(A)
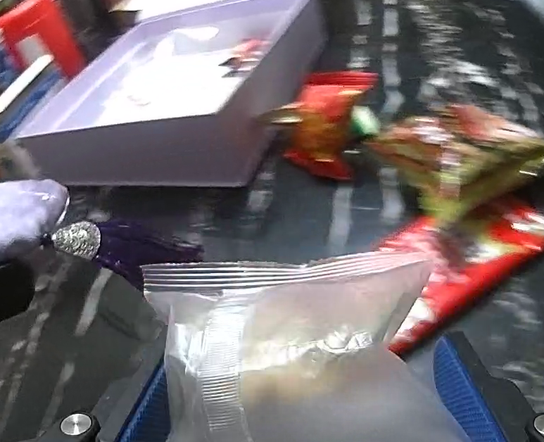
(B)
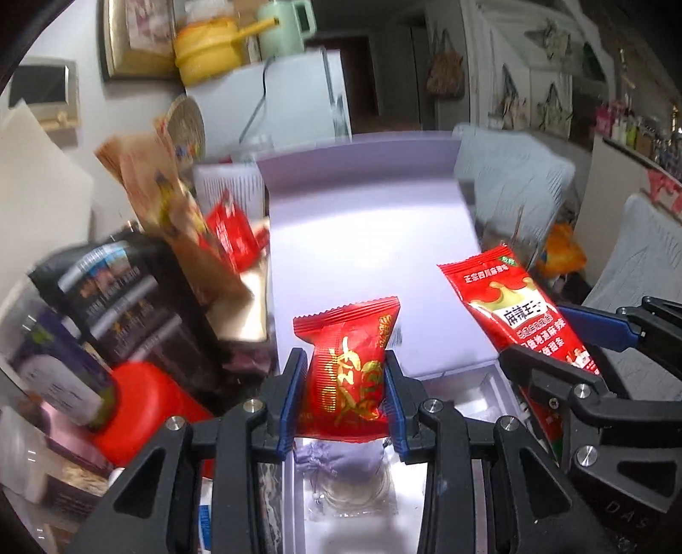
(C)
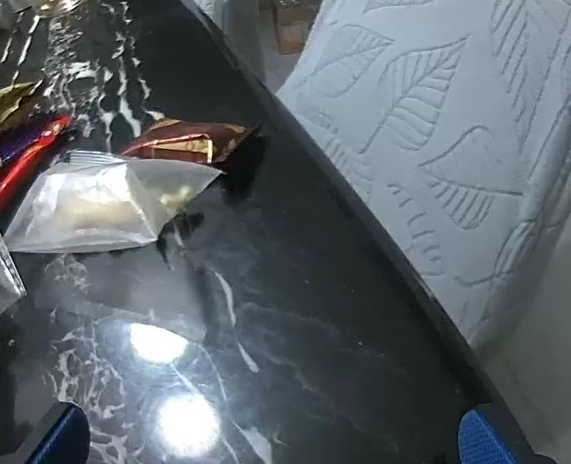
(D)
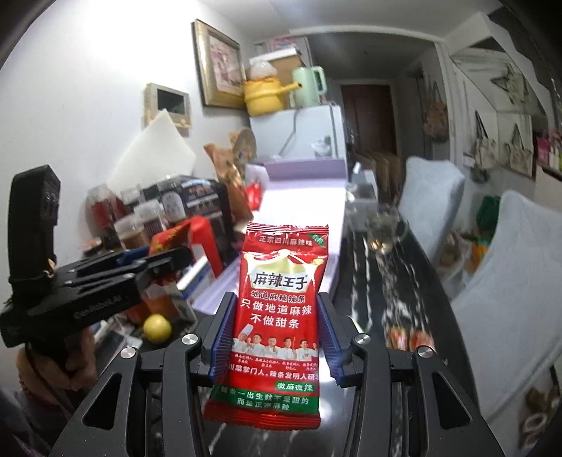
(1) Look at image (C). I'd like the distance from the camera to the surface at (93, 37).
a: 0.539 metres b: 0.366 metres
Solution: b: 0.366 metres
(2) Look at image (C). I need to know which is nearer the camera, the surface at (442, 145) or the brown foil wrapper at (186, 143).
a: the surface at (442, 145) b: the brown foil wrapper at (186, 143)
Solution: b: the brown foil wrapper at (186, 143)
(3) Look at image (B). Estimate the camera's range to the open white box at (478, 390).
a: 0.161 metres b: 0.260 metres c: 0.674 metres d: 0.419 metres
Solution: b: 0.260 metres
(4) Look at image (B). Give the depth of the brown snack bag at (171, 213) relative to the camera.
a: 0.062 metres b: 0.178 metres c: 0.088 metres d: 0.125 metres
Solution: b: 0.178 metres
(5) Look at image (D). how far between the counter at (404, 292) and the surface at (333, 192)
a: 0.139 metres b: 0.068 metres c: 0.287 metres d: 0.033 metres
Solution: c: 0.287 metres
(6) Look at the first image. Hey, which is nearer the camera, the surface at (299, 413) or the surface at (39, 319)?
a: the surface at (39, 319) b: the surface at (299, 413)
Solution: b: the surface at (299, 413)
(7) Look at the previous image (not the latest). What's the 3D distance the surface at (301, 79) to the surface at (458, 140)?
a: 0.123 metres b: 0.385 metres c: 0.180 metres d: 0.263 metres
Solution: d: 0.263 metres
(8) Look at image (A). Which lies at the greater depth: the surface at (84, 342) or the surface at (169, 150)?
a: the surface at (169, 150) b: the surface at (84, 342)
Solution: a: the surface at (169, 150)
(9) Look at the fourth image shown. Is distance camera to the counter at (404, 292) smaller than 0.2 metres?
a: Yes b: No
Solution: b: No
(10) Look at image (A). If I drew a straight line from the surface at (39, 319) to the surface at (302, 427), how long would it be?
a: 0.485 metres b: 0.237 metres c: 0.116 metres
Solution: b: 0.237 metres
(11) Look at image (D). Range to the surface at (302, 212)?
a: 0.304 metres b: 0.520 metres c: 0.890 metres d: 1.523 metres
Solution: b: 0.520 metres
